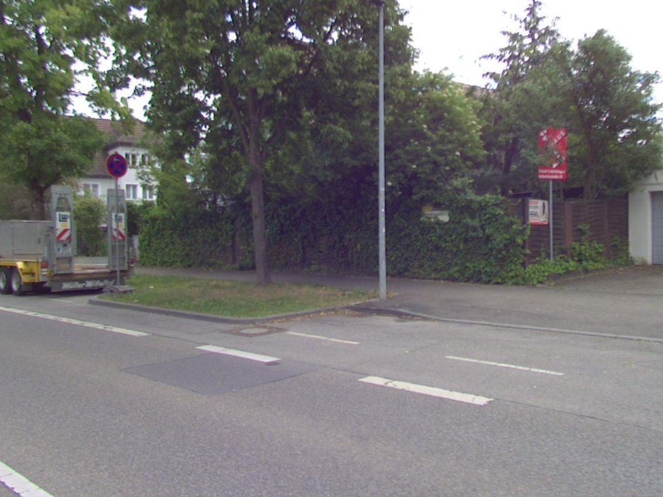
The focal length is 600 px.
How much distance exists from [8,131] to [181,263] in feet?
28.2

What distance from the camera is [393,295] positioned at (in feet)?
42.6

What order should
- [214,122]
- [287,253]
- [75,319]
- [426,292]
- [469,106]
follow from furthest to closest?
[287,253]
[214,122]
[469,106]
[426,292]
[75,319]

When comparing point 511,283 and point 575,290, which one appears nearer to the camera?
point 575,290

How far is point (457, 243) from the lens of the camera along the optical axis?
14619 mm

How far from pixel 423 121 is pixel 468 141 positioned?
1.27 meters

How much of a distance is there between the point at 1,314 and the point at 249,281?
6.26 meters

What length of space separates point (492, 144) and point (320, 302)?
7384 millimetres

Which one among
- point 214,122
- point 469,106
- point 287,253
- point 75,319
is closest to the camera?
point 75,319

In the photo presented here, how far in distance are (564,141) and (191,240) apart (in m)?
14.7

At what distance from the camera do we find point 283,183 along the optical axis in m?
19.2

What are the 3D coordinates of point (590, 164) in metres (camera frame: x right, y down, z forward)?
(6.78, -2.14, 15.31)

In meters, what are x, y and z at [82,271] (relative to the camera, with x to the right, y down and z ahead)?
(-6.86, 0.59, 16.95)

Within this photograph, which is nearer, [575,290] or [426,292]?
[575,290]

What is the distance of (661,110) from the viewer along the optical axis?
549 inches

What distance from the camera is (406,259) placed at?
15.8 m

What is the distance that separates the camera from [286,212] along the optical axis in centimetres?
1909

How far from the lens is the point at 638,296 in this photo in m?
11.0

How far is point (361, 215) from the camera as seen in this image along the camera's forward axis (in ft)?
55.0

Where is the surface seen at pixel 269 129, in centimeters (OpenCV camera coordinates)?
(-171, -324, 1684)

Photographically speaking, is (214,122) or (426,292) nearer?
(426,292)

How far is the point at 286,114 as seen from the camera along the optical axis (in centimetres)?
1483

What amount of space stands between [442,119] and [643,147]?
5239mm
